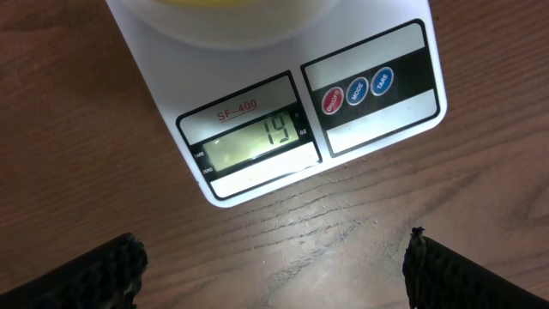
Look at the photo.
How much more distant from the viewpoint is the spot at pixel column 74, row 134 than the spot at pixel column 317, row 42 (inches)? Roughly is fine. 1 inch
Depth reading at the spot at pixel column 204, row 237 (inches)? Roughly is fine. 7 inches
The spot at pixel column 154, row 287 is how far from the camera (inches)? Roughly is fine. 8 inches
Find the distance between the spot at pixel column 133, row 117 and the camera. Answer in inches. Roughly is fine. 7 inches
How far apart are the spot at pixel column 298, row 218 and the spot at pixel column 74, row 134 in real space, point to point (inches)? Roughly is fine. 6 inches
